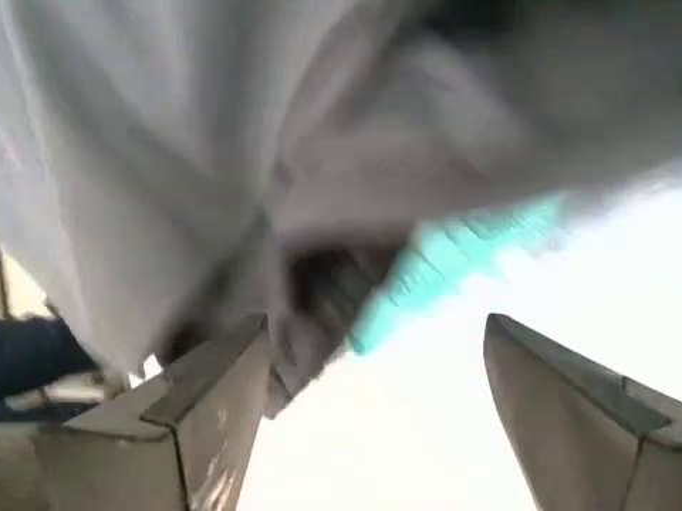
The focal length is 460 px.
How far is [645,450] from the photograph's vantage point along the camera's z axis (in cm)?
6.3

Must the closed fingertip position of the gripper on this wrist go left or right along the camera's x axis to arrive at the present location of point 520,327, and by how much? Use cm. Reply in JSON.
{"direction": "right", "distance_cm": 3.0}

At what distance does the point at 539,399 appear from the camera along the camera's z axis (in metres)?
0.087

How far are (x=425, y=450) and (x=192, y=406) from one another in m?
0.199

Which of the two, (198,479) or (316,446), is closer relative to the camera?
(198,479)

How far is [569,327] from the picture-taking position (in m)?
0.210

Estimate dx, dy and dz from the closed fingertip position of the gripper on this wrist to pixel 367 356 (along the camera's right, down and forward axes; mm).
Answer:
(6, 36, 142)

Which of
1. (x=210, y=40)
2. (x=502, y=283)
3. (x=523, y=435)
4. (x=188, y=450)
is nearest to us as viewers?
(x=188, y=450)

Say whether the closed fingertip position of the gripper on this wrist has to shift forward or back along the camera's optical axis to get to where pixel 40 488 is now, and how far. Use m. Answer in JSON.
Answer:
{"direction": "back", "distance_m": 0.074}

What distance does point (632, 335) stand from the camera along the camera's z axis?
19.9 centimetres

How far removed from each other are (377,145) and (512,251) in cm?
10.2

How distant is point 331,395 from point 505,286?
0.110 metres

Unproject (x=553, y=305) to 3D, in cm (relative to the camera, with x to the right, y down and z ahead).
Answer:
(9.8, 2.3, 21.3)

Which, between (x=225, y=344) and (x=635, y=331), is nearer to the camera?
(x=225, y=344)

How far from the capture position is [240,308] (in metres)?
0.197

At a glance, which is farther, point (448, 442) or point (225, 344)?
point (448, 442)

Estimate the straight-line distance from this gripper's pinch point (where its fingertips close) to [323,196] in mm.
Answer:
71

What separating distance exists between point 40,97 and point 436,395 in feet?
0.707

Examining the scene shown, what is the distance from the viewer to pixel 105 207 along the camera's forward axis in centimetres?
18.1

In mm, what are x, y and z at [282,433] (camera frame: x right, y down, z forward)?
(-34, 104, 266)

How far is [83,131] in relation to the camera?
0.171 meters

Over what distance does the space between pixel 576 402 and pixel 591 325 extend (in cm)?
14.9

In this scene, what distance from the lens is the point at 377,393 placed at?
24.7cm

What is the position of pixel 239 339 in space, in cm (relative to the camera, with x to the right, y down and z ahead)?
(-2.0, 1.6, 8.9)

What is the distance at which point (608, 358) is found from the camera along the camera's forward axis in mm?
203

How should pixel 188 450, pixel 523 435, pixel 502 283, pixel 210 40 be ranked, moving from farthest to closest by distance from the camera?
pixel 502 283 → pixel 210 40 → pixel 523 435 → pixel 188 450

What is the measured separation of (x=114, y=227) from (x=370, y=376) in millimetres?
147
